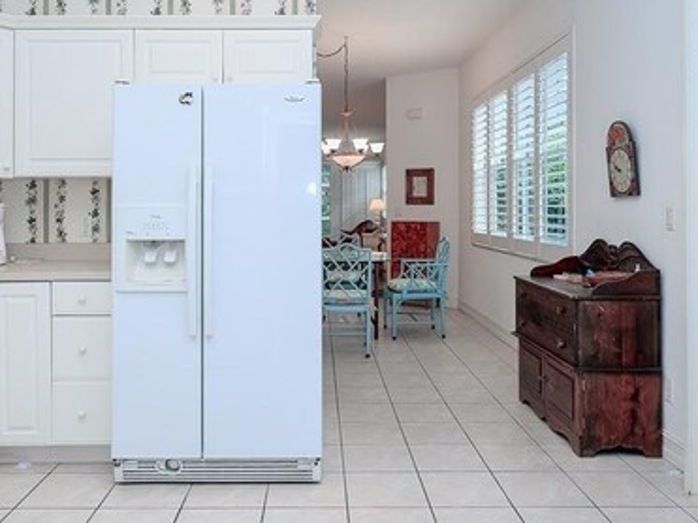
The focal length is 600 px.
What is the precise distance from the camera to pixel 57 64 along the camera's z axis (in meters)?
2.94

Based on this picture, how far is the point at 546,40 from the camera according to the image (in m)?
4.39

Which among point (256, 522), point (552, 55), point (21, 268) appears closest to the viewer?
point (256, 522)

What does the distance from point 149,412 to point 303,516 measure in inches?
30.5

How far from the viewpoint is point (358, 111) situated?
10.2 m

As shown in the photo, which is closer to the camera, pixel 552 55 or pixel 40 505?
pixel 40 505

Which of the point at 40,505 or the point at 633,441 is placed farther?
the point at 633,441

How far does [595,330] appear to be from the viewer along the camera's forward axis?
2973 mm

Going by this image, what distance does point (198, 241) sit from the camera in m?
2.50

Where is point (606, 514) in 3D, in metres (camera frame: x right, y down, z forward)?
(0.99, 0.97, 2.49)

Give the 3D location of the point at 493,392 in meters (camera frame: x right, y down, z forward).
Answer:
(0.92, 0.83, 4.04)

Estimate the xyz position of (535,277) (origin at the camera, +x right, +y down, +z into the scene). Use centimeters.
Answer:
(108, 8, 362)

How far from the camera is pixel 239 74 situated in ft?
9.99

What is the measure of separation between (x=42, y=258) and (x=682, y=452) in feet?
10.8

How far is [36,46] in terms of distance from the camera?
2.91 m

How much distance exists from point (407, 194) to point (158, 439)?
16.9 ft

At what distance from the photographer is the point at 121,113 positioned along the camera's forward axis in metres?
2.47

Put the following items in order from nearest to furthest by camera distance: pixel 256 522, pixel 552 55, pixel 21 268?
pixel 256 522 → pixel 21 268 → pixel 552 55

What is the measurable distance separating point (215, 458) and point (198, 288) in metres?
0.73

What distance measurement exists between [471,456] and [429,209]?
449 cm

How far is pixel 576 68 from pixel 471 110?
8.93ft

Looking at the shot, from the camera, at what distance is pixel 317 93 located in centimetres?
250
